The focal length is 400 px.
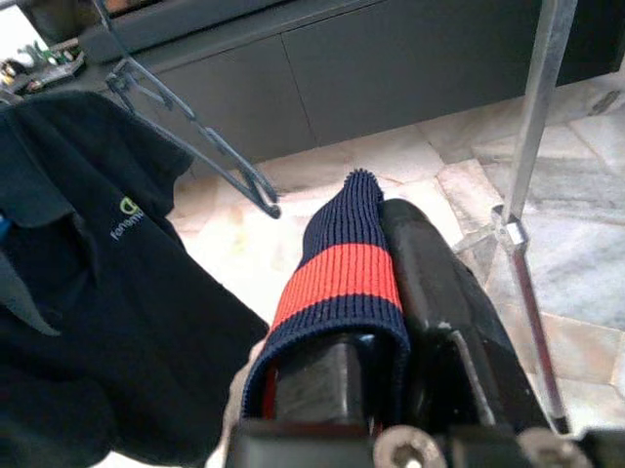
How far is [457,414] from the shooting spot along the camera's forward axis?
73 mm

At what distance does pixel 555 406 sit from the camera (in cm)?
65.4

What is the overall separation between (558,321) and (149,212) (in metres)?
0.88

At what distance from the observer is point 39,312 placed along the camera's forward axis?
38.9 cm

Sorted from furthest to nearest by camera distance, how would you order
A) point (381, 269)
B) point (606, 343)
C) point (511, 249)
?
point (606, 343), point (511, 249), point (381, 269)

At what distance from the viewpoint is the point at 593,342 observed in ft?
2.73

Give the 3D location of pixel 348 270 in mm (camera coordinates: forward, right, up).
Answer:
(64, 5, -6)

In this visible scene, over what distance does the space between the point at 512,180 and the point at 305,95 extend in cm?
58.3

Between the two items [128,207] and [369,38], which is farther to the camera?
[369,38]

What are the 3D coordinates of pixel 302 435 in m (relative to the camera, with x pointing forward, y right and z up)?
(0.057, -0.002, -0.030)

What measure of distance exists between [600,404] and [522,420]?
0.91m

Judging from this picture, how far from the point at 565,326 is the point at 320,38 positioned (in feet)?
2.93

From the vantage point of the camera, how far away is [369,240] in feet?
0.23

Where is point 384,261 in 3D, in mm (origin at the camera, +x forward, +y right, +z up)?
(66, 12, -5)

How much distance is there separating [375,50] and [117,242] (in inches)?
27.52

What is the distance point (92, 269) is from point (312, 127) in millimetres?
685

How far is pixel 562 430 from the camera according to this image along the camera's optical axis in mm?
669

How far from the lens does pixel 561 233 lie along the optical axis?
104.9 cm

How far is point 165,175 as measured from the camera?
532mm

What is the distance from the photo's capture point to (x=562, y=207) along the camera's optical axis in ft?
3.65

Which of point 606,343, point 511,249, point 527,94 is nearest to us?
point 527,94

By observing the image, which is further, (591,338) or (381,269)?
(591,338)

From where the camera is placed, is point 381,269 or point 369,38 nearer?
point 381,269
